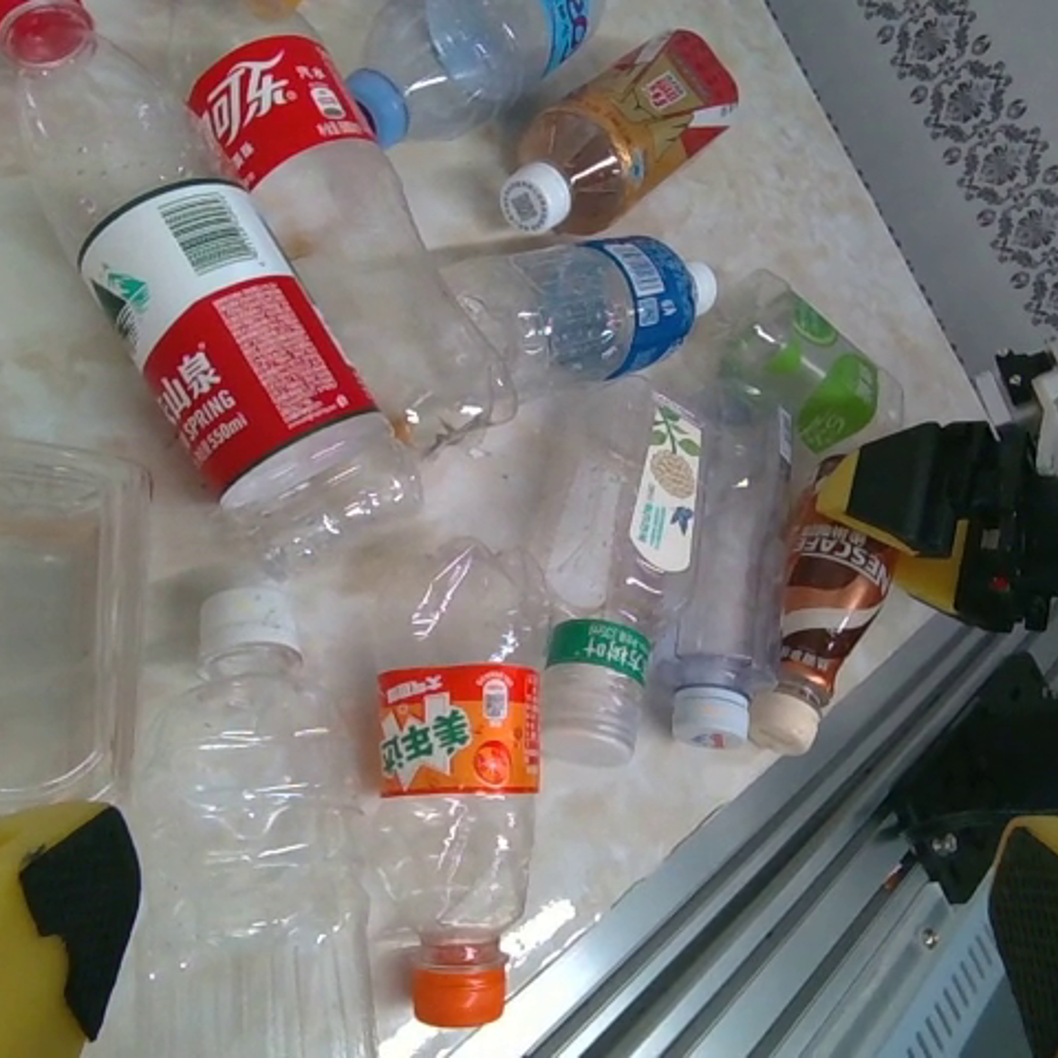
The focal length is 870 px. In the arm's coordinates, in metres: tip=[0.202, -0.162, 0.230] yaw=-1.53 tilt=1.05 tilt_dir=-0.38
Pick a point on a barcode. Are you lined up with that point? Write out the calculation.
Barcode: pixel (201, 221)
Where the gripper would land, going straight down: (138, 915)
Error right in the picture ≈ -0.037 m (measured in the arm's xy plane; from this camera angle, the point appears right of the landing spot)
Error up in the picture ≈ 0.199 m
Picture right, in the arm's axes = (cos(yaw), sin(yaw)) = (cos(-1.53), sin(-1.53)) = (0.041, -0.999)
Picture up, in the arm's axes = (-sin(yaw), cos(yaw)) = (0.999, 0.041)
Move = error right · picture right + error up · picture up = -0.037 · (0.041, -0.999) + 0.199 · (0.999, 0.041) = (0.197, 0.045) m
Target = tip + move = (0.202, -0.162) + (0.197, 0.045) = (0.399, -0.117) m
Length of the move = √(0.197² + 0.045²) = 0.202 m
Lined up (within 0.02 m)? 0.202 ≥ 0.02, so no
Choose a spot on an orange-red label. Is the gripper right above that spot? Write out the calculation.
Orange-red label: pixel (461, 726)
Where the gripper would land, going straight down: (138, 915)
Error right in the picture ≈ 0.074 m
Error up in the picture ≈ 0.057 m
Picture right, in the arm's axes = (cos(yaw), sin(yaw)) = (cos(-1.53), sin(-1.53)) = (0.041, -0.999)
Picture up, in the arm's axes = (-sin(yaw), cos(yaw)) = (0.999, 0.041)
Move = error right · picture right + error up · picture up = 0.074 · (0.041, -0.999) + 0.057 · (0.999, 0.041) = (0.060, -0.072) m
Target = tip + move = (0.202, -0.162) + (0.060, -0.072) = (0.262, -0.234) m
Length of the move = √(0.060² + (-0.072)²) = 0.094 m
Lined up (within 0.02 m)? 0.094 ≥ 0.02, so no
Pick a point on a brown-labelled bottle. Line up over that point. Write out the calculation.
Brown-labelled bottle: pixel (611, 142)
Where the gripper would land, going straight down: (138, 915)
Error right in the picture ≈ 0.127 m
Error up in the picture ≈ 0.343 m
Picture right, in the arm's axes = (cos(yaw), sin(yaw)) = (cos(-1.53), sin(-1.53)) = (0.041, -0.999)
Picture up, in the arm's axes = (-sin(yaw), cos(yaw)) = (0.999, 0.041)
Move = error right · picture right + error up · picture up = 0.127 · (0.041, -0.999) + 0.343 · (0.999, 0.041) = (0.348, -0.113) m
Target = tip + move = (0.202, -0.162) + (0.348, -0.113) = (0.550, -0.275) m
Length of the move = √(0.348² + (-0.113)²) = 0.366 m
Lined up before moving (within 0.02 m)? 0.366 ≥ 0.02, so no
